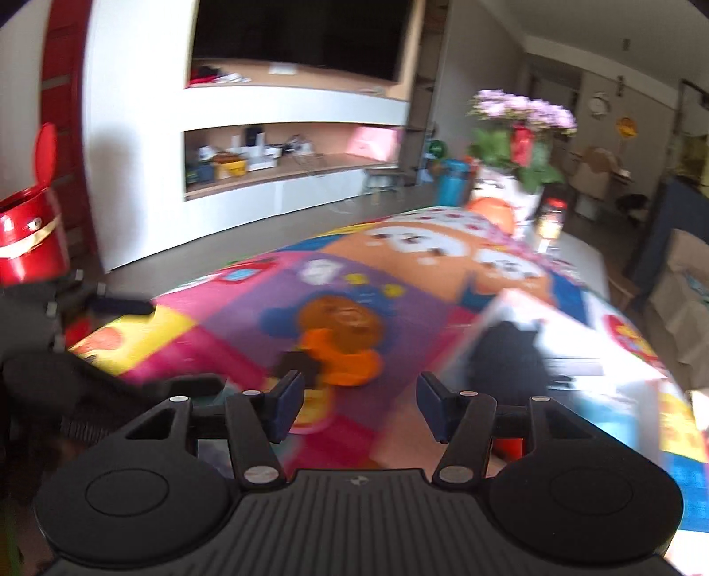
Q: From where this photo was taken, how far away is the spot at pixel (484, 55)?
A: Around 287.8 cm.
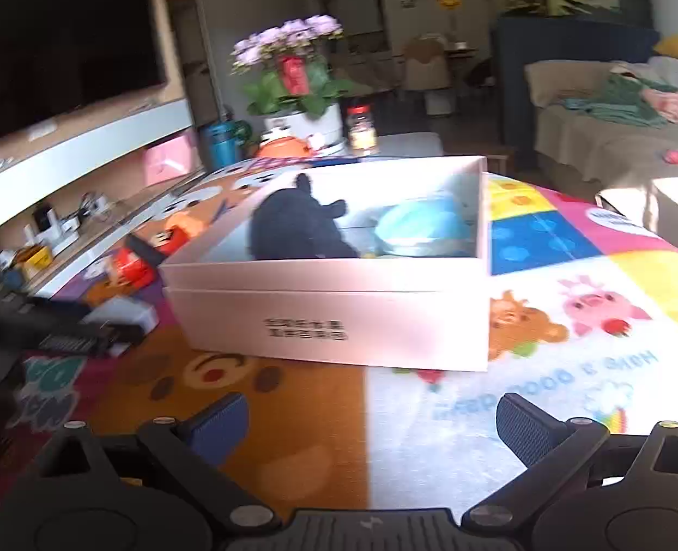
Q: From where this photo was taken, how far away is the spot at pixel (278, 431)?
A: Around 19.9 cm.
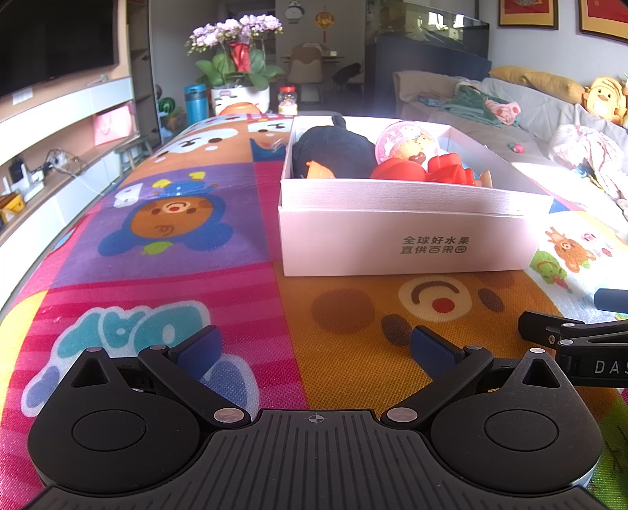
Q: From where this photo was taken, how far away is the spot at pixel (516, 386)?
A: Around 6.1 cm.
